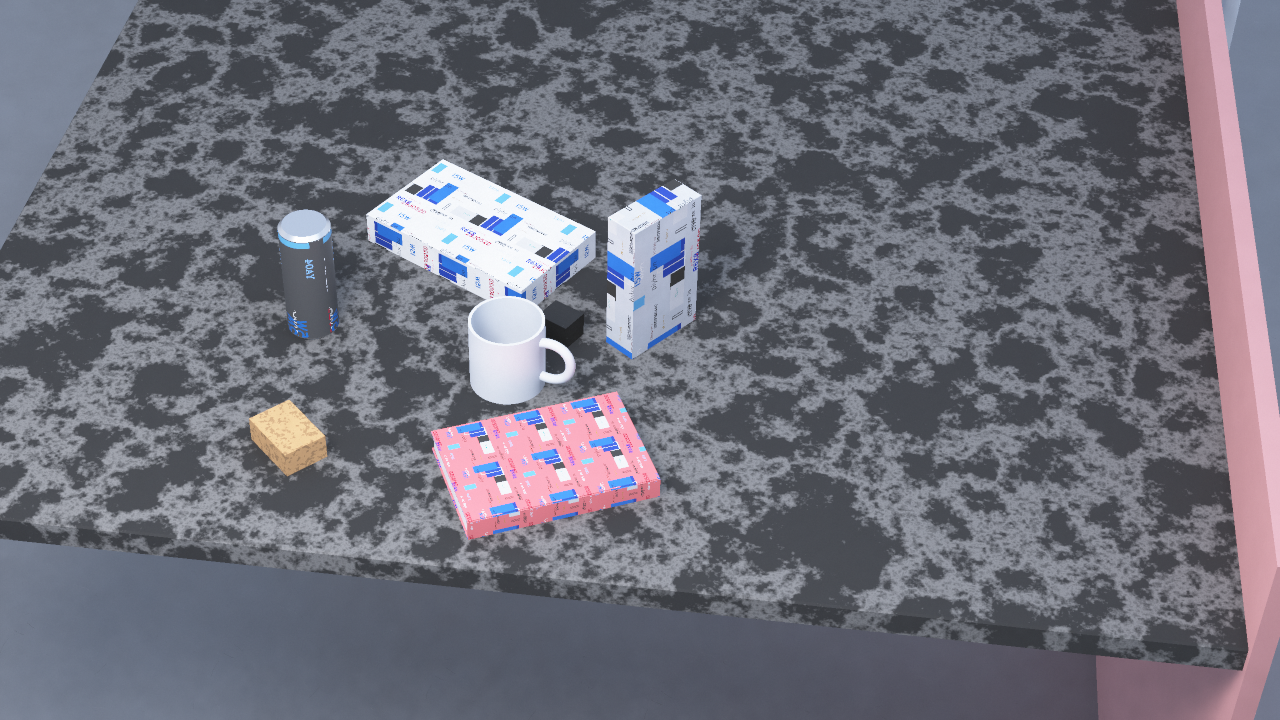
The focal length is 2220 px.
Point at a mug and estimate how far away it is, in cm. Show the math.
Location: (511, 351)
Endpoints: (519, 297), (523, 401)
Apparent size = sqrt((523 - 519)**2 + (401 - 297)**2) = 104 px
Physical size ~ 10.5 cm
Distance = focal length * physical size / apparent size = 2220 * 10.5 / 104 = 224.1 cm
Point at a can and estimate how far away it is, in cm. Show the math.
Location: (308, 274)
Endpoints: (283, 276), (334, 272)
Apparent size = sqrt((334 - 283)**2 + (276 - 272)**2) = 51 px
Physical size ~ 5.1 cm
Distance = focal length * physical size / apparent size = 2220 * 5.1 / 51 = 222.0 cm
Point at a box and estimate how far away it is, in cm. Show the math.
Location: (288, 437)
Endpoints: (264, 412), (312, 463)
Apparent size = sqrt((312 - 264)**2 + (463 - 412)**2) = 70 px
Physical size ~ 7.1 cm
Distance = focal length * physical size / apparent size = 2220 * 7.1 / 70 = 225.2 cm
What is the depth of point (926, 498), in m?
2.138
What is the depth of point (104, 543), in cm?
209.5
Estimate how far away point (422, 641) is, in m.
2.977
